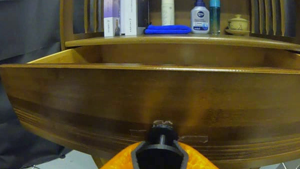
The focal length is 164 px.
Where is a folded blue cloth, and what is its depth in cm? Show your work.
Location: (167, 28)
Edge pixels: (144, 29), (191, 29)
Apparent size = 191 - 144 = 47 px
Actual size ≈ 13.8 cm
Distance from the camera = focal length · actual size / apparent size = 164 · 13.8 / 47 = 48.2 cm
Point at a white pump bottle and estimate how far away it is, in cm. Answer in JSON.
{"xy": [167, 5], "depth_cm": 49.1}
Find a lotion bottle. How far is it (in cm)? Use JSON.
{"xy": [199, 16], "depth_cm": 48.3}
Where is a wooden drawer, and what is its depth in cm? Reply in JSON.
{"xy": [185, 102], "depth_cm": 14.5}
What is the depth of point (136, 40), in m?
0.304
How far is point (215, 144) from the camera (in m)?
0.157
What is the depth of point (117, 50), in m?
0.416
